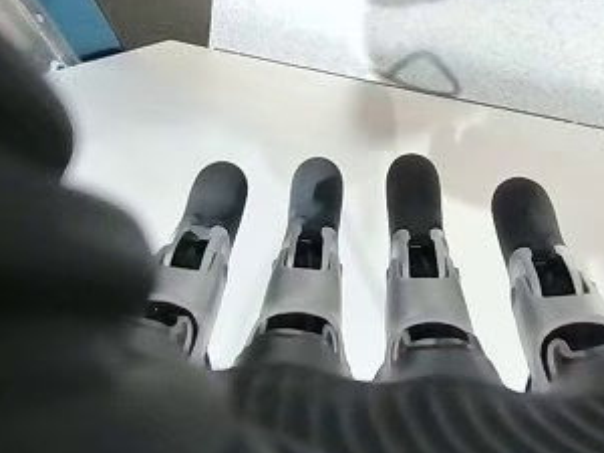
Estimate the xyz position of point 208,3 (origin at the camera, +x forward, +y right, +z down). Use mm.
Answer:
(629, -100, -239)

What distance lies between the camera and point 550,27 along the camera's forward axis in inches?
21.54

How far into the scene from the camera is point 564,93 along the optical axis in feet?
1.849

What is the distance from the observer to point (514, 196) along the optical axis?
127 mm

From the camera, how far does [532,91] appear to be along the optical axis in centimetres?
57.3

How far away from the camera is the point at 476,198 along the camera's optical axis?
0.323 m

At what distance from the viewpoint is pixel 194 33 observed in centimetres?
65.0

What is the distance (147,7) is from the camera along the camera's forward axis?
2.150 ft

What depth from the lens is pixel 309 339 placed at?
0.098 m

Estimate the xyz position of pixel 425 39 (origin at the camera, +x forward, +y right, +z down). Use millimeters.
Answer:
(583, 123, -187)

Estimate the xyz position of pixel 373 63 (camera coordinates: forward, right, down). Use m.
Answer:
(0.607, 0.074, -0.169)

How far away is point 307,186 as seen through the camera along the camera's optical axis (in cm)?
14.5
